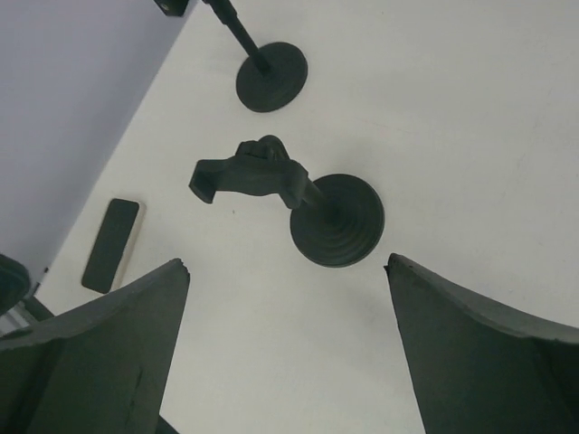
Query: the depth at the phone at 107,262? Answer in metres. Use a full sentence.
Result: The distance between the lens and the phone at 107,262 is 0.53 m.
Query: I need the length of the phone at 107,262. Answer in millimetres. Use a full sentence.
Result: The estimated length of the phone at 107,262 is 144 mm.
